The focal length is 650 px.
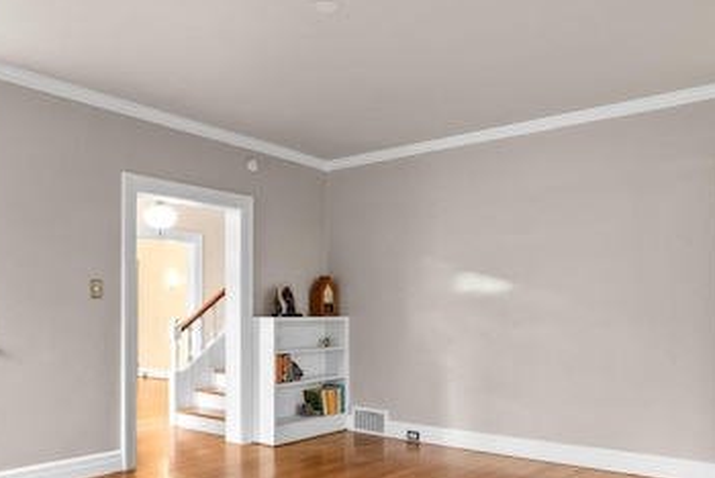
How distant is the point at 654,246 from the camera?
4.77 metres

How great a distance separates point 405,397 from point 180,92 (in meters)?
3.26

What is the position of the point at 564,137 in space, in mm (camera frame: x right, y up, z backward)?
(1618, 775, -5256)

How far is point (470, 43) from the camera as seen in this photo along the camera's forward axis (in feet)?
12.6

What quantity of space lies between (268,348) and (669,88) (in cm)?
368

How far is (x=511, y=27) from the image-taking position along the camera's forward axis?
12.0 ft

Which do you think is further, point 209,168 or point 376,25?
point 209,168

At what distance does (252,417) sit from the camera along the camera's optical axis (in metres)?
5.69

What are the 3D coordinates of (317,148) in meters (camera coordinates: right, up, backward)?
(-0.38, 0.84, -6.18)

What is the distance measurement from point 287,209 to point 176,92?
1.87 meters

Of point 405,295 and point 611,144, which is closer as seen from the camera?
point 611,144

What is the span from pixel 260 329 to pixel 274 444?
39.9 inches

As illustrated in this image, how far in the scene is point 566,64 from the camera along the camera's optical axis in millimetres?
4186

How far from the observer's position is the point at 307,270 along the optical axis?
6.39m

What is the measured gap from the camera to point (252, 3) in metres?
3.32

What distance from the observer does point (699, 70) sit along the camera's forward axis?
4.33 meters

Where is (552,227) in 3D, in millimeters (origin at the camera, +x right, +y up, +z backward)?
(1541, 74, -5248)

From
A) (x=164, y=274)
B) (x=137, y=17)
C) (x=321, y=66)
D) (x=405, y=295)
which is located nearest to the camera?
(x=137, y=17)

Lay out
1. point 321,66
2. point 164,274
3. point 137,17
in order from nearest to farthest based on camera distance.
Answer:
point 137,17, point 321,66, point 164,274

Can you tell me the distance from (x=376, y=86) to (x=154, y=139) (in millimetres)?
1816

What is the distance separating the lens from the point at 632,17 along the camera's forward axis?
140 inches

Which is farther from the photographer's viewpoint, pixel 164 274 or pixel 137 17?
pixel 164 274

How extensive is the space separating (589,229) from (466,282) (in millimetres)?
1108
